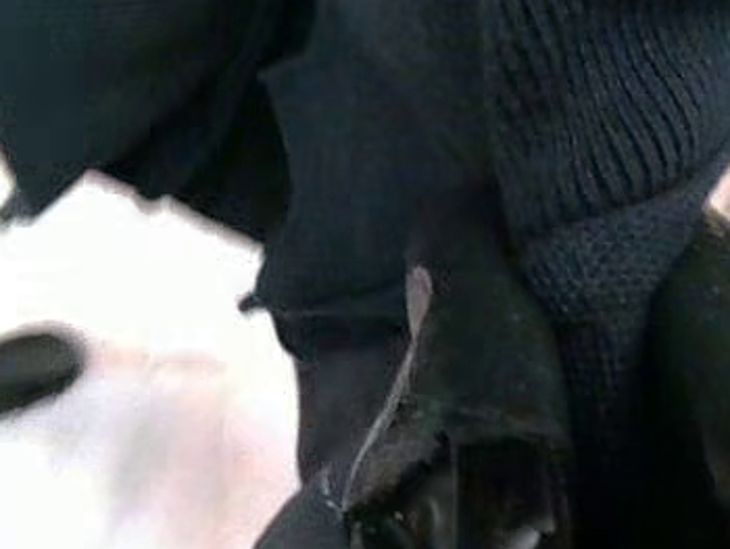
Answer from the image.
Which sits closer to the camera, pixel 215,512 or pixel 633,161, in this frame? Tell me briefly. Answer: Going with pixel 633,161.
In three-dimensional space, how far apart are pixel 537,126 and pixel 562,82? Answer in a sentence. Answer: My estimate is 0.4 centimetres.
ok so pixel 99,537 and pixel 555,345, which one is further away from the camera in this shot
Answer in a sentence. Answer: My answer is pixel 99,537.
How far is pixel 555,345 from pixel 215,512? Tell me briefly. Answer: Close to 76.2 centimetres.
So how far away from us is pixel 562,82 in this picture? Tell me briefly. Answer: Looks like 6.2 centimetres.
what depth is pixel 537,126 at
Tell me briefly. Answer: Depth: 6.4 centimetres.
